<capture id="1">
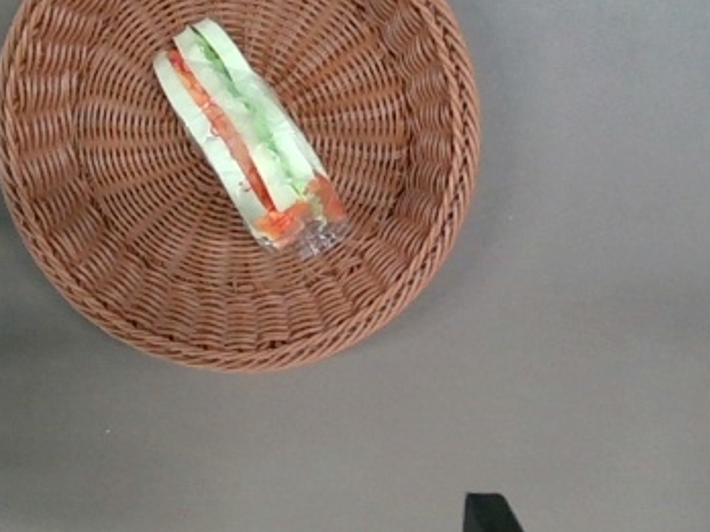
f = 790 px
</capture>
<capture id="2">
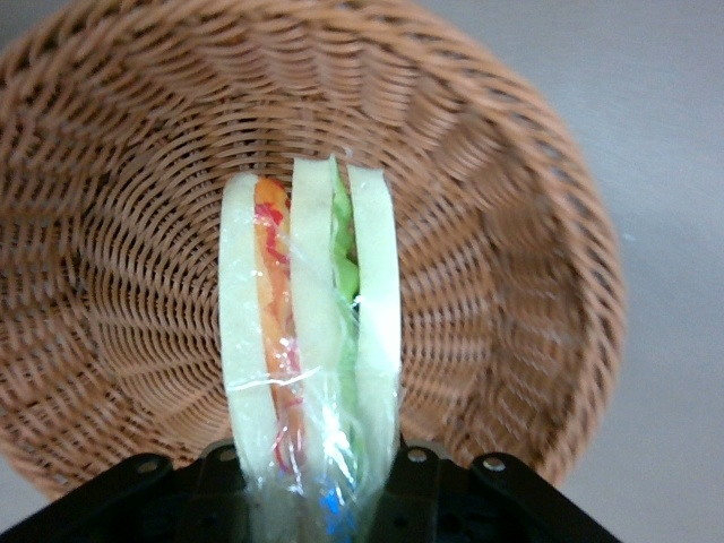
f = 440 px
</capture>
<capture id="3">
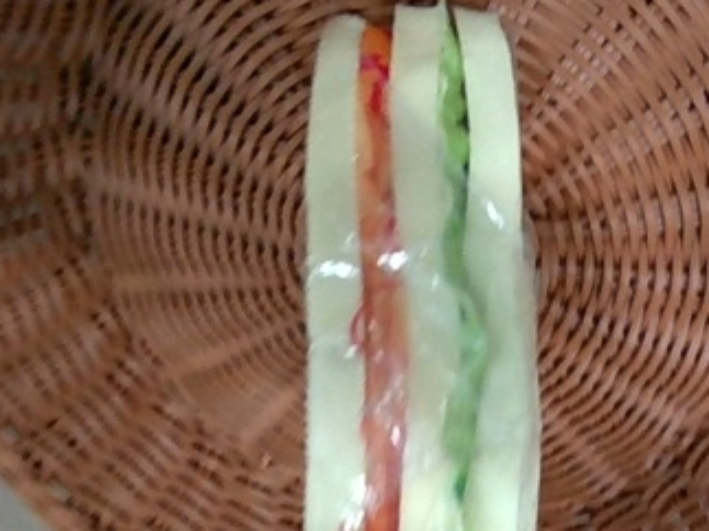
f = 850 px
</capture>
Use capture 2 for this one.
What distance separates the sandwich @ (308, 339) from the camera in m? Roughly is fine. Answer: 0.11
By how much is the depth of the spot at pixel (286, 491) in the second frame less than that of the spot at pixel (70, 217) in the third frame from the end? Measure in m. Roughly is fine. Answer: 0.41
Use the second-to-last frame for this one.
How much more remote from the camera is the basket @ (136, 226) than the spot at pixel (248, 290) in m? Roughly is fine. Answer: 0.10
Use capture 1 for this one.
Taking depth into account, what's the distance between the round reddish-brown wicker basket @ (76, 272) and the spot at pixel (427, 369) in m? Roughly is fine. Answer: 0.25
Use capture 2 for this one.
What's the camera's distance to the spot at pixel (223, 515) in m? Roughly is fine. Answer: 0.09
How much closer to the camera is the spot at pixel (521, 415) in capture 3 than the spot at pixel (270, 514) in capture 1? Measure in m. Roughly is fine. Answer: 0.41
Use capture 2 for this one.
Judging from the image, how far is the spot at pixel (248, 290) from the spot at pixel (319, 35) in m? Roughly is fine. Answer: 0.09
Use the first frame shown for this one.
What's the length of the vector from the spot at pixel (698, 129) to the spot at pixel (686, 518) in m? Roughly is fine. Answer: 0.29
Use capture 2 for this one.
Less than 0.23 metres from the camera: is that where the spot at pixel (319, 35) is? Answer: Yes
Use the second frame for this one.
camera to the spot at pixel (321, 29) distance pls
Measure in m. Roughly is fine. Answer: 0.15
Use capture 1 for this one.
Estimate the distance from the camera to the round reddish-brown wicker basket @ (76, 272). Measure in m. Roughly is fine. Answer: 0.50
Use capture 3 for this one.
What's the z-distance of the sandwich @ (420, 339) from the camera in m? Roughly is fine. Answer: 0.19
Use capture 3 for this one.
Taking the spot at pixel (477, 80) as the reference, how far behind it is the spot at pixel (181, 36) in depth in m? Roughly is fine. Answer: 0.05
